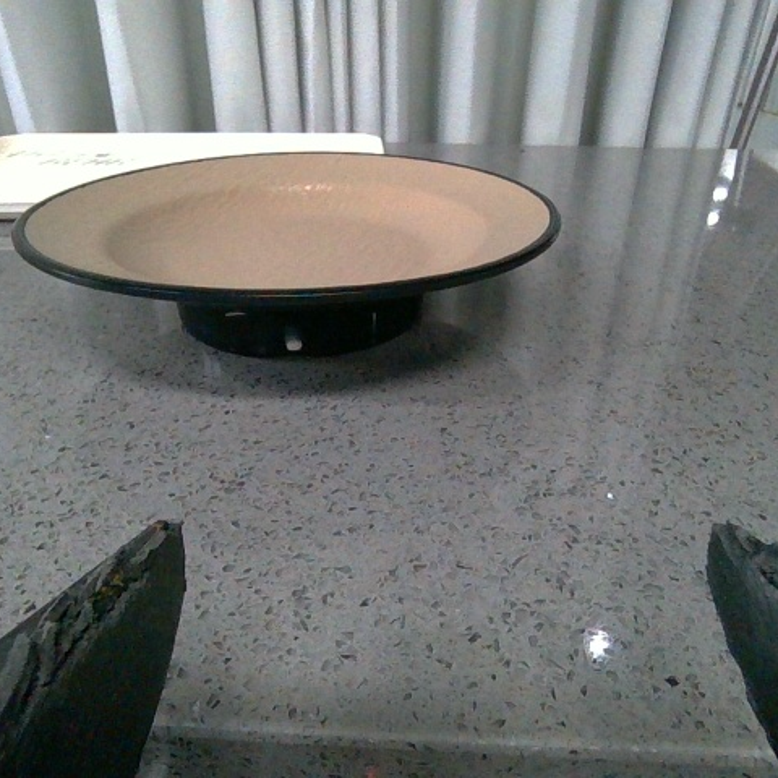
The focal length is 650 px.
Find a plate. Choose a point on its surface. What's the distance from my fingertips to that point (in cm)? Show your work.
Where the fingertips would meet: pixel (430, 541), depth ~ 10.0 cm
Plate: pixel (290, 227), depth ~ 34.3 cm
Ahead = object depth - fingertip depth = 34.3 - 10.0 = 24.3 cm
Right of the fingertips ~ -5.5 cm
Down from the fingertips ~ -11.2 cm
Distance = sqrt(ahead**2 + right**2 + down**2) = sqrt(24.3**2 + (-5.5)**2 + (-11.2)**2) = 27.3 cm
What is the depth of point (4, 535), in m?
0.170
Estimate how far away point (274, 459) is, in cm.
20.1
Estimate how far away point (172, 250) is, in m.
0.299
